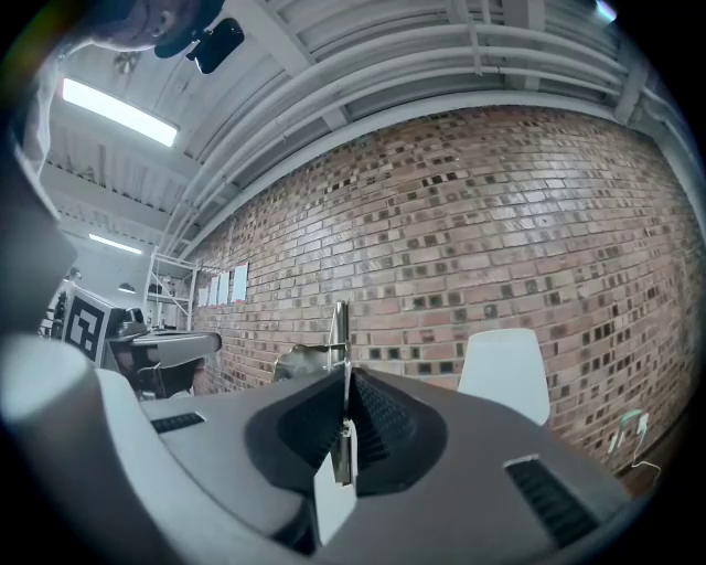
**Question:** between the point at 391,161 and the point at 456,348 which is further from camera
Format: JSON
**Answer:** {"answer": "point at 391,161"}

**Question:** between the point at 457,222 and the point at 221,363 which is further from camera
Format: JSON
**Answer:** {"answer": "point at 221,363"}

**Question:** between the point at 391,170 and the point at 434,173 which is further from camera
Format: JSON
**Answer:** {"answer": "point at 391,170"}

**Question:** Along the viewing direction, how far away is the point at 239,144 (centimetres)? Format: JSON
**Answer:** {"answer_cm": 112}

